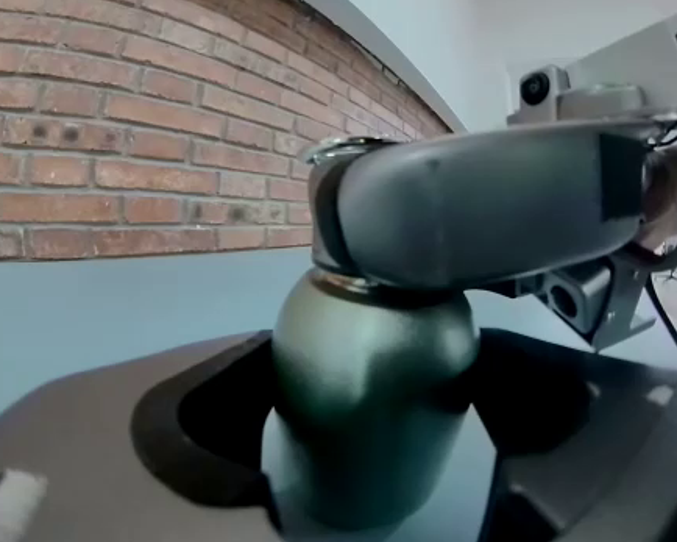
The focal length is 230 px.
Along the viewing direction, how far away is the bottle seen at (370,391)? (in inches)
3
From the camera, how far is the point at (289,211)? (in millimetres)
582
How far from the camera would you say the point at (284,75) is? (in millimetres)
453
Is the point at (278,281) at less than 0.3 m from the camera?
No
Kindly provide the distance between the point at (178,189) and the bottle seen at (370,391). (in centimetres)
48
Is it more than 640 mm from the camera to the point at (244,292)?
No
